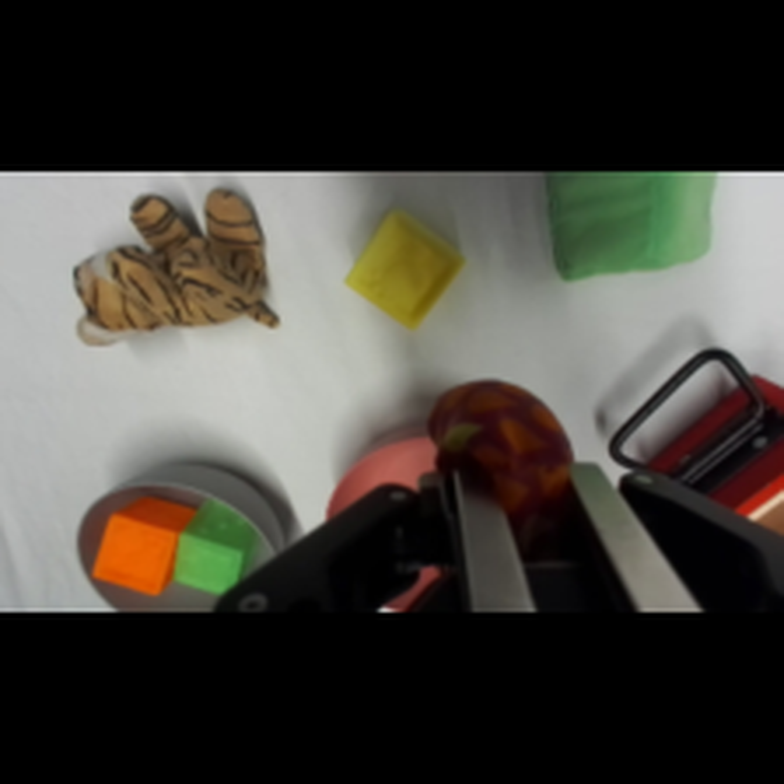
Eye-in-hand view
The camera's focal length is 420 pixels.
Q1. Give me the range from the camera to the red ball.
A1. 11.2 centimeters

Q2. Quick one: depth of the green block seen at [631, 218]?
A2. 25.1 centimeters

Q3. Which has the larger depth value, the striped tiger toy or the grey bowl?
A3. the grey bowl

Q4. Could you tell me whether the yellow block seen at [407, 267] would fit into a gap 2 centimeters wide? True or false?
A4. false

